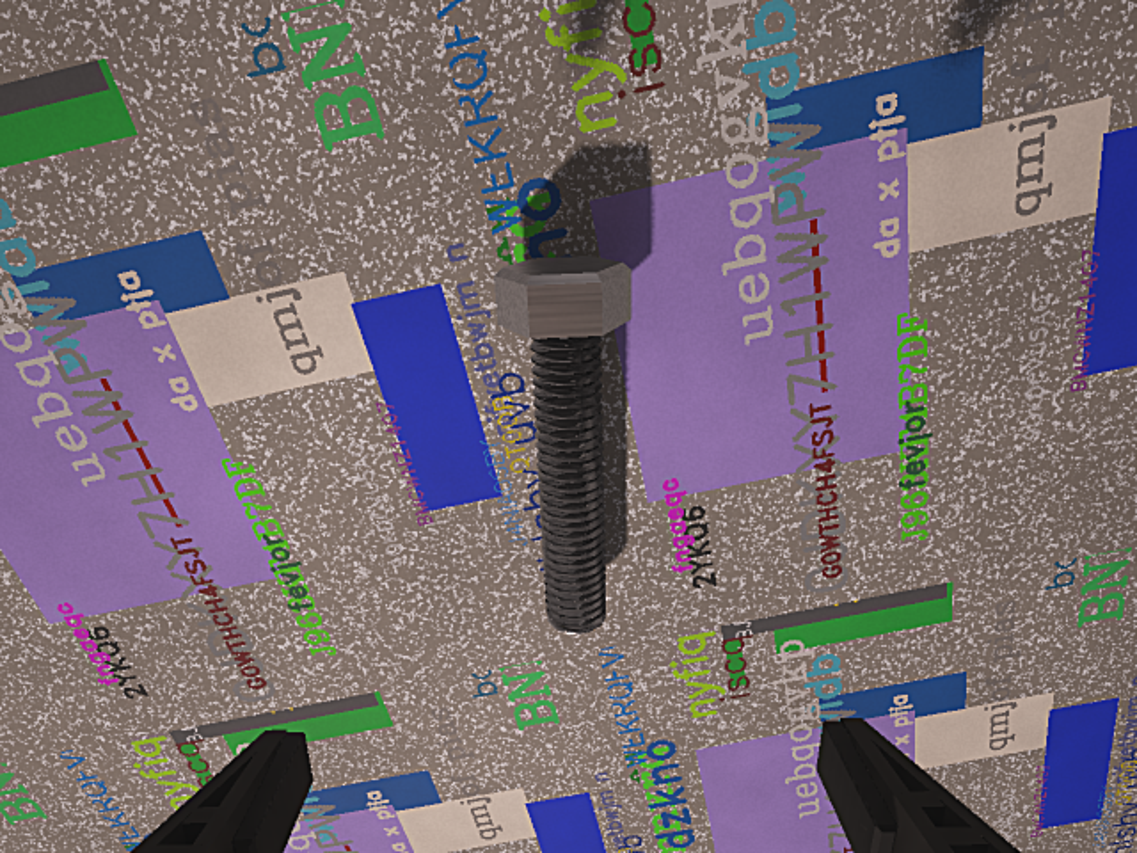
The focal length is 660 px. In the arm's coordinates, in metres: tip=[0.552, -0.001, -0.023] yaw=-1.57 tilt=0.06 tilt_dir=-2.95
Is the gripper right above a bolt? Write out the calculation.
Bolt: pixel (567, 416)
Where the gripper would land: (557, 483)
Gap right in the image: about 0.002 m
Gap up in the image: about 0.017 m
Image right, in the arm's axes = (cos(yaw), sin(yaw)) = (cos(-1.57), sin(-1.57)) = (0.001, -1.000)
Image up, in the arm's axes = (-sin(yaw), cos(yaw)) = (1.000, 0.001)
Move = gap right * image right + gap up * image up = 0.002 * (0.001, -1.000) + 0.017 * (1.000, 0.001) = (0.017, -0.002) m
Target = tip + move = (0.552, -0.001) + (0.017, -0.002) = (0.569, -0.003) m
Length of the move = sqrt(0.017^2 + (-0.002)^2) = 0.017 m
Lined up (within 0.02 m)? 0.017 < 0.02, so yes
